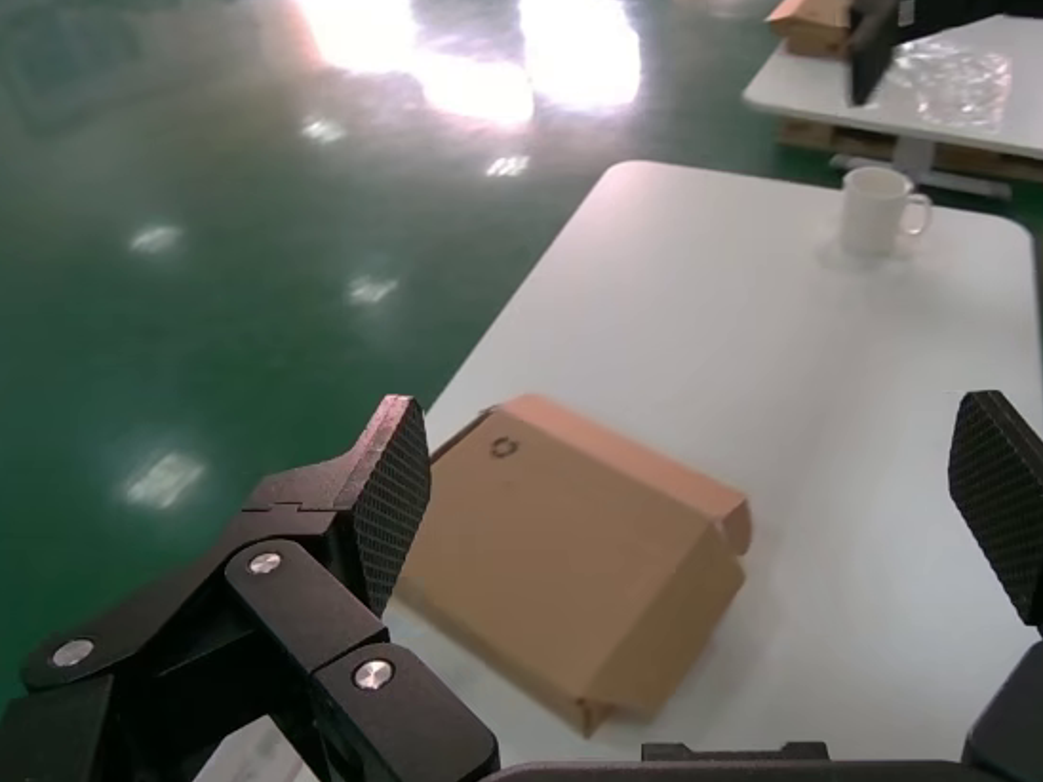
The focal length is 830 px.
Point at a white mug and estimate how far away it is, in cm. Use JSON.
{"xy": [876, 191], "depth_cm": 95.8}
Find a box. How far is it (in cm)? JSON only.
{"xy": [573, 573], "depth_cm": 61.1}
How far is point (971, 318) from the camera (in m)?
0.907
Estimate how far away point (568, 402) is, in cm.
82.4
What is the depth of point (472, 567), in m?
0.623
